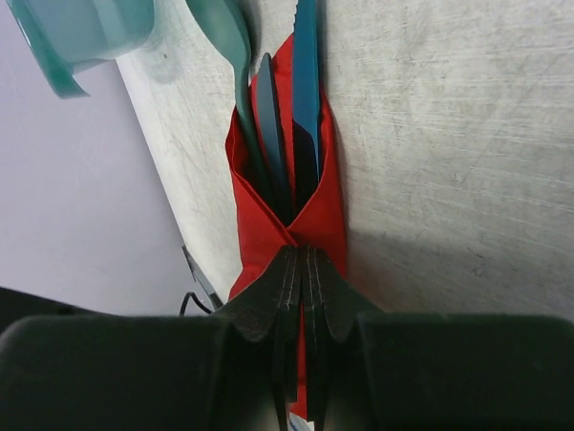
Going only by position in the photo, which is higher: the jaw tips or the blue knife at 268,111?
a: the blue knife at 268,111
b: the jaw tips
a

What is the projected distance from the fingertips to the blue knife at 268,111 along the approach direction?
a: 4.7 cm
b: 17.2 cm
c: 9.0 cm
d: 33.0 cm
a

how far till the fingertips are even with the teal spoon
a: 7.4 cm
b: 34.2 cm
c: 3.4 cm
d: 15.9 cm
a

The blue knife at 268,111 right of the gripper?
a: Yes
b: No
b

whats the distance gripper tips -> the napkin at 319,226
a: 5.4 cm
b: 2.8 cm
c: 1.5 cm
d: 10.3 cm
c

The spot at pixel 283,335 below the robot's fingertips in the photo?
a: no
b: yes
b

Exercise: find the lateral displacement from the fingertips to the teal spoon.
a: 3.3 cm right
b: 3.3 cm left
b

